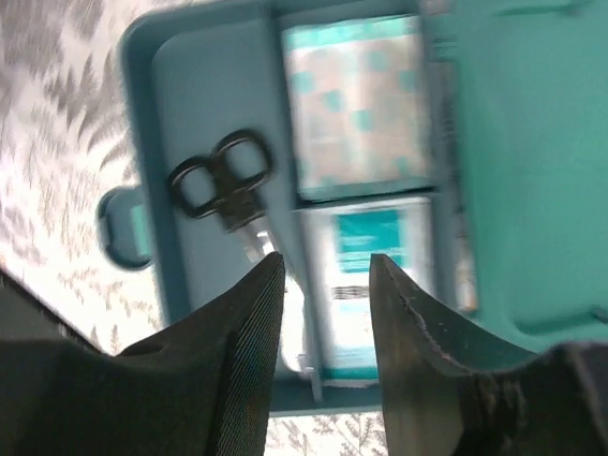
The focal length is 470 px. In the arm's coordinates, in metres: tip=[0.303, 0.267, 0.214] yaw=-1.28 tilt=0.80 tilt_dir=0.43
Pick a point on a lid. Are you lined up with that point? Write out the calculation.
Lid: pixel (597, 32)
Where the gripper would land if lowered straight down: (354, 222)
Error right in the image ≈ 0.142 m
Error up in the image ≈ 0.110 m
Image right, in the arm's axes = (cos(yaw), sin(yaw)) = (cos(-1.28), sin(-1.28)) = (0.287, -0.958)
Image up, in the arm's axes = (-sin(yaw), cos(yaw)) = (0.958, 0.287)
Move = error right × image right + error up × image up = 0.142 × (0.287, -0.958) + 0.110 × (0.958, 0.287) = (0.146, -0.104) m
Target = tip + move = (0.303, 0.267) + (0.146, -0.104) = (0.449, 0.163) m
Distance to move = √(0.146² + (-0.104)²) = 0.179 m
Lined up (within 0.02 m)? 0.179 ≥ 0.02, so no
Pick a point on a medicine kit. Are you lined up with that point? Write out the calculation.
Medicine kit: pixel (282, 77)
Where the gripper would land if lowered straight down: (354, 222)
Error right in the image ≈ -0.039 m
Error up in the image ≈ 0.076 m
Image right, in the arm's axes = (cos(yaw), sin(yaw)) = (cos(-1.28), sin(-1.28)) = (0.287, -0.958)
Image up, in the arm's axes = (-sin(yaw), cos(yaw)) = (0.958, 0.287)
Move = error right × image right + error up × image up = -0.039 × (0.287, -0.958) + 0.076 × (0.958, 0.287) = (0.062, 0.059) m
Target = tip + move = (0.303, 0.267) + (0.062, 0.059) = (0.365, 0.326) m
Distance to move = √(0.062² + 0.059²) = 0.086 m
Lined up (within 0.02 m)? 0.086 ≥ 0.02, so no
